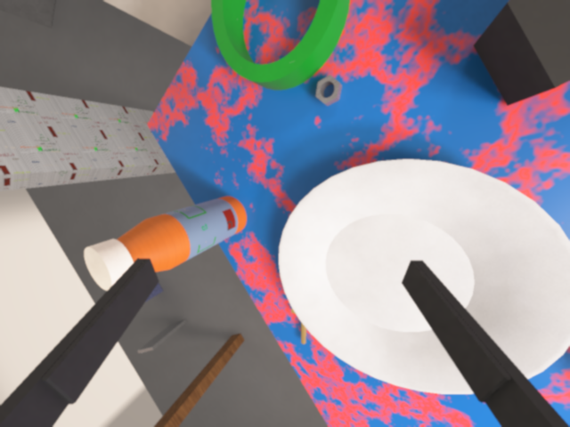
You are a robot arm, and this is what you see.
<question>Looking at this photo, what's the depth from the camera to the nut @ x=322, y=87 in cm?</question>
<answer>15.1</answer>
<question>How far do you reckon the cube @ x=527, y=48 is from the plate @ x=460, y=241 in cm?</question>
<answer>10.5</answer>
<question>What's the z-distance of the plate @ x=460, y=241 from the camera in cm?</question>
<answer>13.9</answer>
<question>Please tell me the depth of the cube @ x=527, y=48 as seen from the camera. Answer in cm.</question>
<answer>8.4</answer>
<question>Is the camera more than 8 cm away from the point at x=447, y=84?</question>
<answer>yes</answer>
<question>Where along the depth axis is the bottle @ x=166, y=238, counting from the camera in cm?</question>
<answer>14.6</answer>
